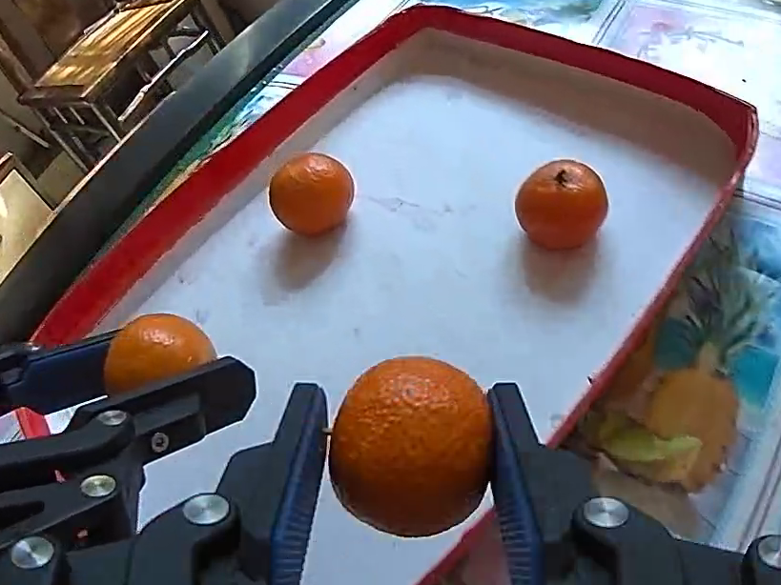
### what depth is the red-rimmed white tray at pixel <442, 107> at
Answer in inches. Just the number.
11.0

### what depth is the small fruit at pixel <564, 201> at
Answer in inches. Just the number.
7.6

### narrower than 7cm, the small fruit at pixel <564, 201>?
Yes

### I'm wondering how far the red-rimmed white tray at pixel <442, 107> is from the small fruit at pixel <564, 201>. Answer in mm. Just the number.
107

